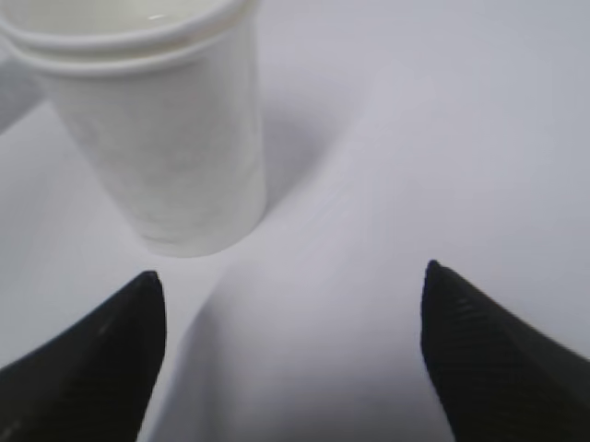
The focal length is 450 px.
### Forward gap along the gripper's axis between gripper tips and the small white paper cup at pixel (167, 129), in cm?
1.2 centimetres from the fingertips.

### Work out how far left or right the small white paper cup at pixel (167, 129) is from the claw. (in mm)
Best guess: 31 millimetres to the left.

